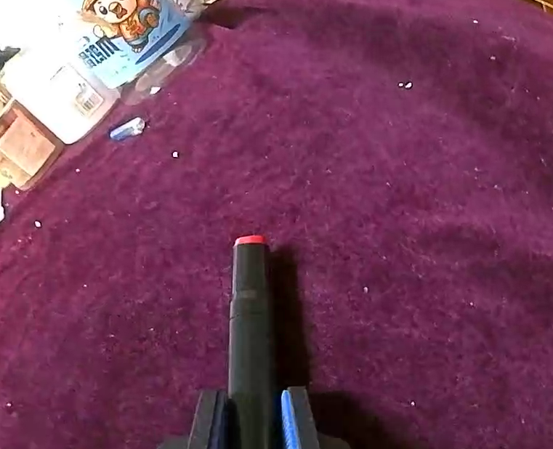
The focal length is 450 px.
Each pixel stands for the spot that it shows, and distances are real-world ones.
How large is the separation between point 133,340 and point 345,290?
0.318 ft

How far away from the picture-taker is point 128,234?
0.790 feet

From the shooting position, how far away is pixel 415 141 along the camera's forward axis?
0.168 meters

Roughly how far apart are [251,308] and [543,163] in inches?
4.16

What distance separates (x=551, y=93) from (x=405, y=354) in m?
0.101

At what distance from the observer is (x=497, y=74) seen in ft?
0.482

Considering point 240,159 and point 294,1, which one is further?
point 294,1

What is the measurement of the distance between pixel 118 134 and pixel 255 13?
14.5 centimetres

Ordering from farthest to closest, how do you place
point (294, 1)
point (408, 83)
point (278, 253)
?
point (294, 1)
point (408, 83)
point (278, 253)

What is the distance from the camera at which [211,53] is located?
13.73 inches

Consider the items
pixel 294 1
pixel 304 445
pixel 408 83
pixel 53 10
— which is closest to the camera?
pixel 304 445

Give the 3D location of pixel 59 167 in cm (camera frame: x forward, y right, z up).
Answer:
(40.6, -21.2, 6.2)

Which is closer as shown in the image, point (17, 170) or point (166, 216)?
point (166, 216)

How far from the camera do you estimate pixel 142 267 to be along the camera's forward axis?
0.212 meters

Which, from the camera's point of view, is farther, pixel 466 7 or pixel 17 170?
pixel 17 170

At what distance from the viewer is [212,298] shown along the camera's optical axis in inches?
6.77

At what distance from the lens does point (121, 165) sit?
1.026 ft

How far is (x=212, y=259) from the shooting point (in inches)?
7.35

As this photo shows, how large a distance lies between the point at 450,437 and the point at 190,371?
0.095 m

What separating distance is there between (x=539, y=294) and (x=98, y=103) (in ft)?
1.384

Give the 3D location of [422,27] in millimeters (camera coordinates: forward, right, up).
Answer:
(182, 66, 91)

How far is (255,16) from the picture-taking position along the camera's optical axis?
0.320 m

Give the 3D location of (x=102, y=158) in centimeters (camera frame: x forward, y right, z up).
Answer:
(34.5, -14.0, 5.7)
